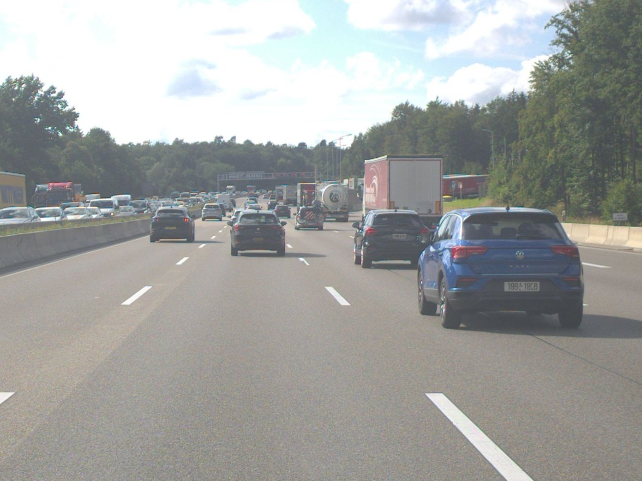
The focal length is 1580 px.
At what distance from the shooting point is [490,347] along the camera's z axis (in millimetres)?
17589

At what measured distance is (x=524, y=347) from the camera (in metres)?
17.5

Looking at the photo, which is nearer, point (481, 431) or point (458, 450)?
point (458, 450)

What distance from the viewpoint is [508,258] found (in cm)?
1842

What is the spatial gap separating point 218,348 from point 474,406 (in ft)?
17.7

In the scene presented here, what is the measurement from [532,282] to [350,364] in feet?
11.3

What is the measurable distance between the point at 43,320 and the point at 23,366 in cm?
619

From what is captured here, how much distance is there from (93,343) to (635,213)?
4661 cm

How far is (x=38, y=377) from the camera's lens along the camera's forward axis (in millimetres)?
14246

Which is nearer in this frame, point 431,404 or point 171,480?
point 171,480

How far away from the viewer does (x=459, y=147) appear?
7149cm

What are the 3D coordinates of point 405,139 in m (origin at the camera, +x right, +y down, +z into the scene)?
(3.81, -4.54, 71.32)

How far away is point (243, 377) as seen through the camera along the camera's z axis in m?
14.3

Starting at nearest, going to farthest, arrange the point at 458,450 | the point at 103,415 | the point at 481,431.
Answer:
the point at 458,450, the point at 481,431, the point at 103,415

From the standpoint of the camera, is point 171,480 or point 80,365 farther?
point 80,365

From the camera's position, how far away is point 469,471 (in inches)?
367

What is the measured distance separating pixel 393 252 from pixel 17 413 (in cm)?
2758

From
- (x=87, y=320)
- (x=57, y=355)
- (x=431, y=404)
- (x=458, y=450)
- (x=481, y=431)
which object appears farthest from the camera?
(x=87, y=320)

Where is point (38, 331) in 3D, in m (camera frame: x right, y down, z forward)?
(-3.45, 1.11, 19.25)

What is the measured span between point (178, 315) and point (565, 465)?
44.3ft

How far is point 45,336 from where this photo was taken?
1873 cm

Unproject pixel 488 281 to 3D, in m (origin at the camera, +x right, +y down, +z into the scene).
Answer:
(1.94, 0.47, 18.35)

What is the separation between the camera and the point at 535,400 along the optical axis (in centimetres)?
1261
